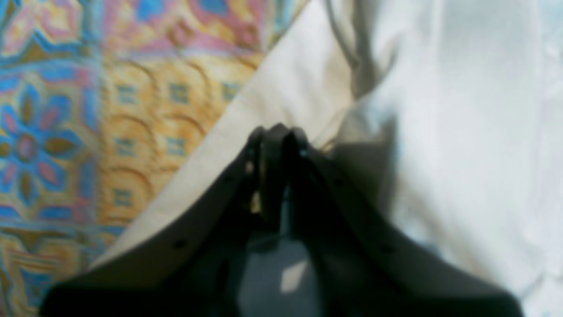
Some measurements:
Q1. Need depth of the spot at pixel (344, 51) from the camera. Answer in centimetres. Just the number.
A1. 11.5

Q2. In this image, is the spot at pixel (513, 279) over 6 centimeters away from the camera? Answer yes or no.
A2. Yes

Q3. Tell me how far into the scene the spot at pixel (458, 109) sits, measured from the camera. Answer in centimetres. Just the number.
A3. 11.0

Q4. How far is the spot at pixel (94, 100) from me, looking through this camera, in centimetres? Just the number.
A4. 12.2

Q5. Give the depth of the spot at pixel (3, 38) relative to the camera. Answer in centimetres. Just the number.
A5. 12.3

Q6. How distant is the spot at pixel (94, 100) from the spot at pixel (458, 109), in centimetres? Just the number.
A6. 17.7

